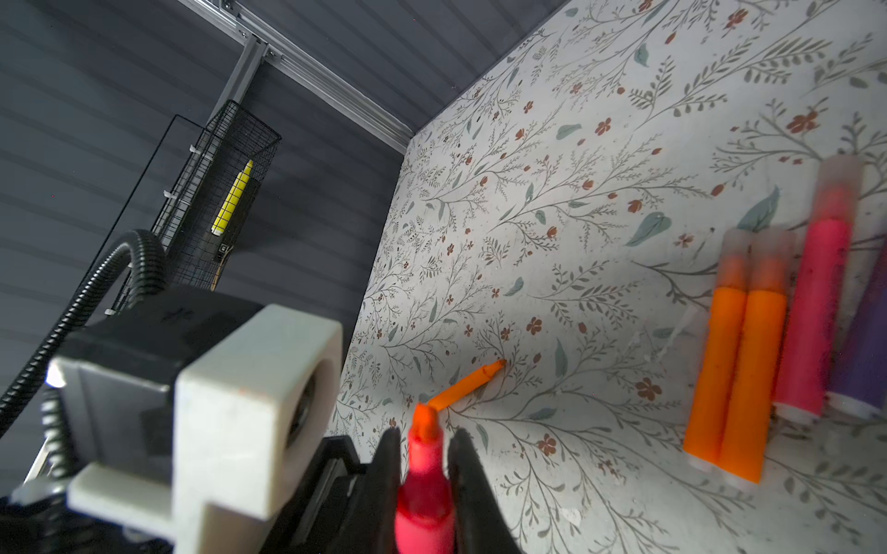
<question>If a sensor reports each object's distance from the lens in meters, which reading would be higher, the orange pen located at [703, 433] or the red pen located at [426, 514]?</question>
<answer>the orange pen</answer>
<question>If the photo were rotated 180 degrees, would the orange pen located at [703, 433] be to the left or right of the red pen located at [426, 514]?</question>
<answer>left</answer>
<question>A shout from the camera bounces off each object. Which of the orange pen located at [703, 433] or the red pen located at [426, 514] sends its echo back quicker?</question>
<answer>the red pen</answer>
